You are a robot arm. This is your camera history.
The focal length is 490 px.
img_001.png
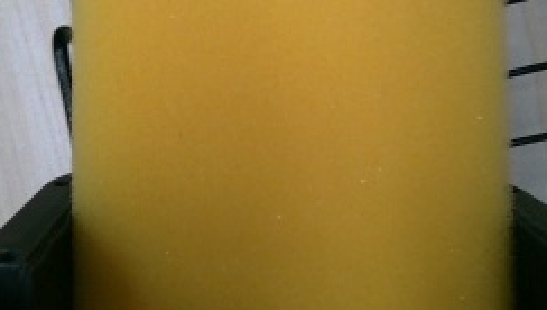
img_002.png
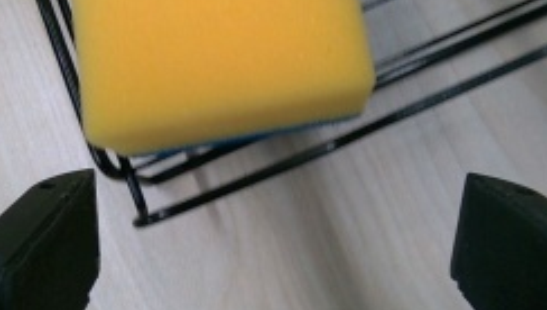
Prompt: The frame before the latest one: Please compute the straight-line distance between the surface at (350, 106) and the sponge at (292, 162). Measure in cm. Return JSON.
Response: {"estimate_cm": 1.1}

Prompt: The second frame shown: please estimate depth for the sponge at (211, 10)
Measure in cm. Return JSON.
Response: {"estimate_cm": 10.7}

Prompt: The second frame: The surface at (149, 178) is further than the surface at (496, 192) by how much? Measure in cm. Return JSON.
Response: {"estimate_cm": 9.3}

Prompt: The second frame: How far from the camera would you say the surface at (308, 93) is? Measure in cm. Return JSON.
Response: {"estimate_cm": 10.7}

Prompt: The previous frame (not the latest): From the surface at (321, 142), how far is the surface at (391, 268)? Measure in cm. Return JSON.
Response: {"estimate_cm": 2.0}

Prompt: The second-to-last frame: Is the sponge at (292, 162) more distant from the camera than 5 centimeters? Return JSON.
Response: {"estimate": true}

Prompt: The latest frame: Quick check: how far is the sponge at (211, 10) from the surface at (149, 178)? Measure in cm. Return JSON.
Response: {"estimate_cm": 9.0}

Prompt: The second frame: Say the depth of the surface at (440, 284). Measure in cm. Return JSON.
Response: {"estimate_cm": 17.0}

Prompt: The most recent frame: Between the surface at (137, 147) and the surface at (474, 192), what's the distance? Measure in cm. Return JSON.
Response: {"estimate_cm": 6.8}

